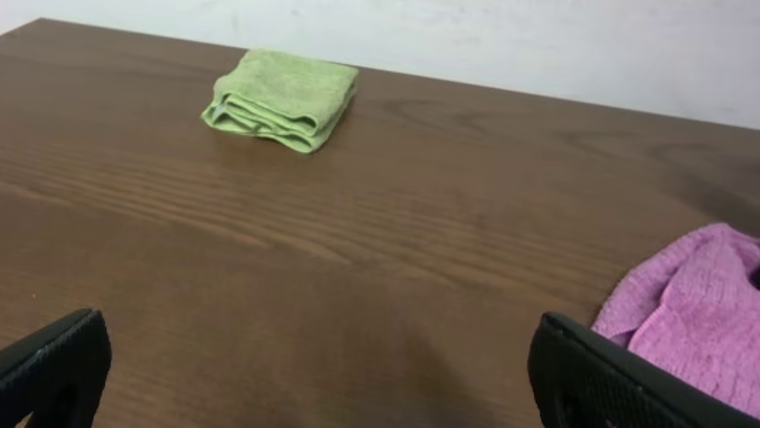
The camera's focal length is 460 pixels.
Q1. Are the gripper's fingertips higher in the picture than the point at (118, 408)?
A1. yes

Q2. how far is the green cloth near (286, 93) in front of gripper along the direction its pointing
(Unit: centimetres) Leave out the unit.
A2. 38.6

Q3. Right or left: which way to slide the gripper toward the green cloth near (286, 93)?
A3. left

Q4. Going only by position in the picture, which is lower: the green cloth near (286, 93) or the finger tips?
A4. the finger tips

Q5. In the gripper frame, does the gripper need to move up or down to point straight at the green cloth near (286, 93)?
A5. down

